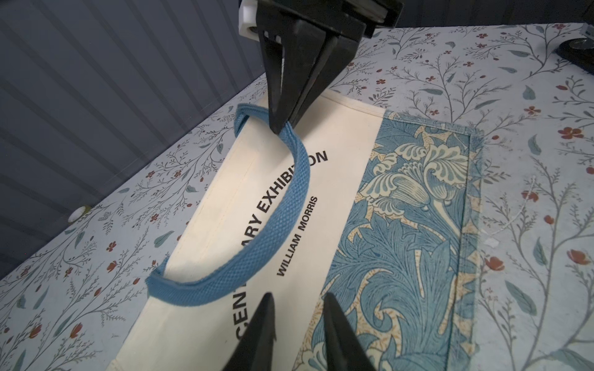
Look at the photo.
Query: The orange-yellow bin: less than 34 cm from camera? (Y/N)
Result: I can't see the orange-yellow bin here.
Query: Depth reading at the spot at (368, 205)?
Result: ~24.6 cm
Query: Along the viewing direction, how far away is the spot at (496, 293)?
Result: ~16.8 cm
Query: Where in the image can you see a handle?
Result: (282, 218)
